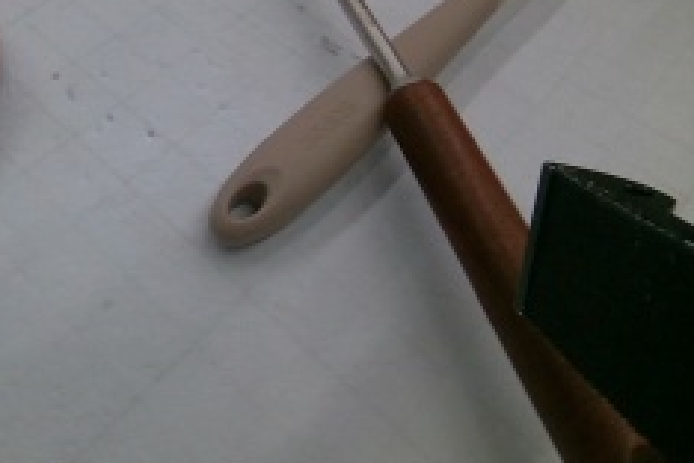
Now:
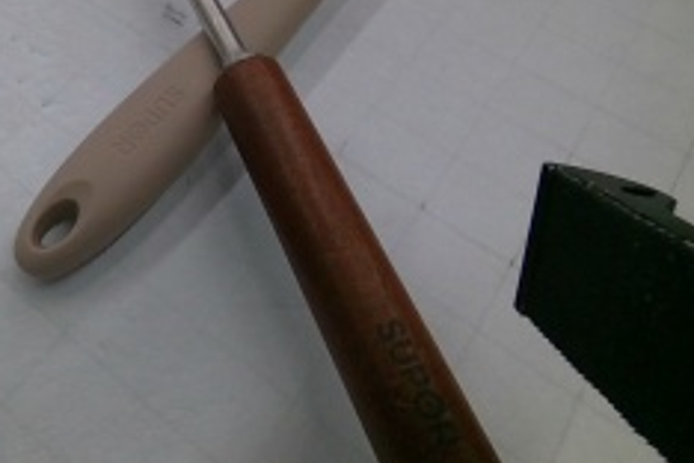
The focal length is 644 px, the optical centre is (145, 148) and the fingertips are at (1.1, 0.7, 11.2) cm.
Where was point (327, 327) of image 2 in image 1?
[489, 305]
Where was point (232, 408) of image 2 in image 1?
[391, 370]
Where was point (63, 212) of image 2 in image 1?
[251, 193]
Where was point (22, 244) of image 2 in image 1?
[217, 215]
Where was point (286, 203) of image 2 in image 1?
[452, 201]
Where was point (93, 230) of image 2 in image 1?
[279, 208]
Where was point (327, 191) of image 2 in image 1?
[490, 192]
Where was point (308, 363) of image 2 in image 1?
[455, 343]
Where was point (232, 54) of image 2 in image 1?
[400, 79]
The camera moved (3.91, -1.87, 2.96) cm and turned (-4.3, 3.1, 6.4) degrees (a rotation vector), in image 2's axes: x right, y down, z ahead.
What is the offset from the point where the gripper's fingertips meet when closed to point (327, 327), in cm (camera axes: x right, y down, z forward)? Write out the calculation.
Match in image 1: (489, 305)
Lens distortion: small
Without the rotation = (489, 305) rotated by (4.3, -3.1, -6.4) degrees = (453, 216)
Shift in x = 453 − 327 = 126 px
Pixels from centre = 453 − 145 = 308 px
Depth = (focal length × move right − pixels from centre × move ahead) ÷ shift = (644 × 3.91 − 308 × 2.96) ÷ 126 = (2518.04 − 911.68) ÷ 126 = 1606.36 ÷ 126 = 12.7 cm
Right of the camera = (x − centre x) × depth ÷ focal length = (327 − 145) × 12.7 ÷ 644 = 3.6 cm
Down from the camera = (y − centre y) × depth ÷ focal length = (327 − 148) × 12.7 ÷ 644 = 3.5 cm
Offset = (right, down, depth) − fingertips = (3.6, 3.5, 12.7) − (1.1, 0.7, 11.2) = (2.5, 2.8, 1.5) cm
Would the fingertips close on that exact spot? no
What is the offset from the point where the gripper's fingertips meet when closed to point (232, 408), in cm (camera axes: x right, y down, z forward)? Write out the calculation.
Match in image 1: (391, 370)
Lens distortion: small
Without the rotation = (391, 370) rotated by (4.3, -3.1, -6.4) degrees = (367, 288)
Shift in x = 367 − 232 = 135 px
Pixels from centre = 367 − 145 = 222 px
Depth = (focal length × move right − pixels from centre × move ahead) ÷ shift = (644 × 3.91 − 222 × 2.96) ÷ 135 = (2518.04 − 657.12) ÷ 135 = 1860.92 ÷ 135 = 13.8 cm
Right of the camera = (x − centre x) × depth ÷ focal length = (232 − 145) × 13.8 ÷ 644 = 1.9 cm
Down from the camera = (y − centre y) × depth ÷ focal length = (408 − 148) × 13.8 ÷ 644 = 5.6 cm
Offset = (right, down, depth) − fingertips = (1.9, 5.6, 13.8) − (1.1, 0.7, 11.2) = (0.8, 4.9, 2.6) cm
Would the fingertips close on that exact spot? no
